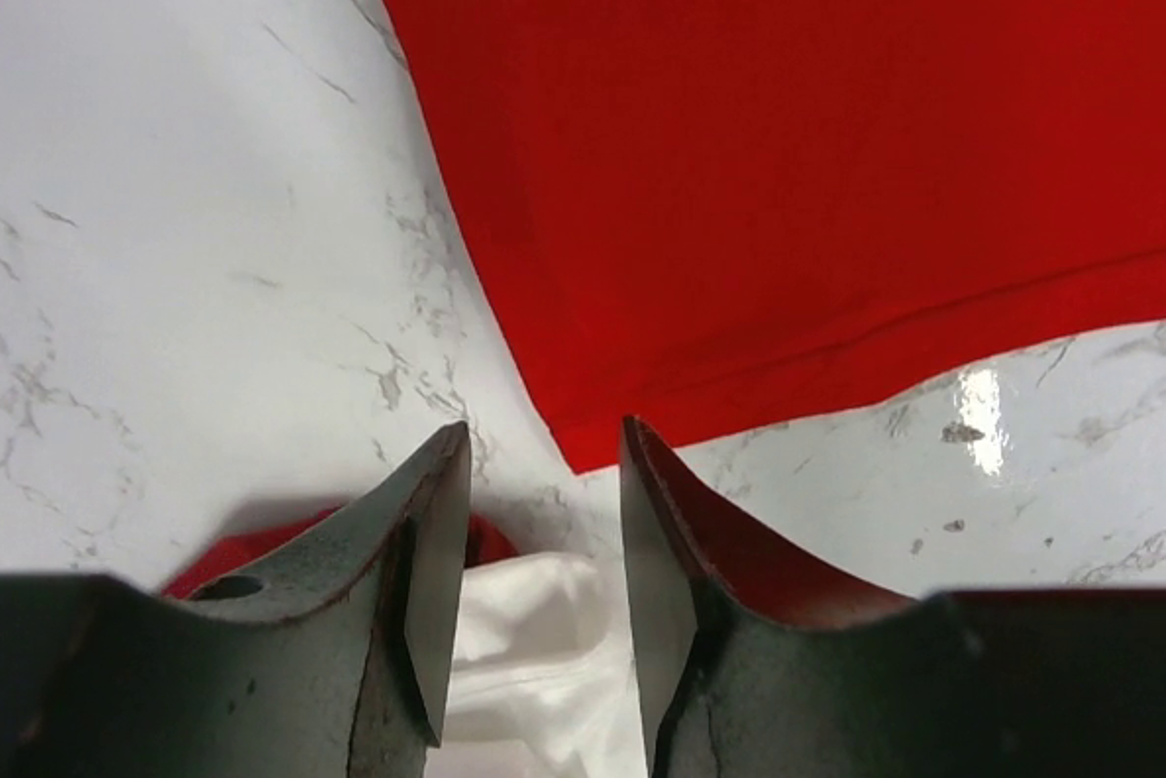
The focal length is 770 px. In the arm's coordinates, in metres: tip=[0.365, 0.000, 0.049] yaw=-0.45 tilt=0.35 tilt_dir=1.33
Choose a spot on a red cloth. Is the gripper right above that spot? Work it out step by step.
Red cloth: pixel (797, 142)
Spot straight below the gripper: (552, 345)
Offset right in the image ≈ 0.048 m
Offset up in the image ≈ 0.048 m
Image right, in the arm's axes = (cos(yaw), sin(yaw)) = (cos(-0.45), sin(-0.45)) = (0.900, -0.435)
Image up, in the arm's axes = (-sin(yaw), cos(yaw)) = (0.435, 0.900)
Move = offset right · image right + offset up · image up = 0.048 · (0.900, -0.435) + 0.048 · (0.435, 0.900) = (0.064, 0.022) m
Goal = tip + move = (0.365, 0.000) + (0.064, 0.022) = (0.429, 0.022) m
Distance to move = √(0.064² + 0.022²) = 0.068 m
Lined up (within 0.02 m)? 0.068 ≥ 0.02, so no
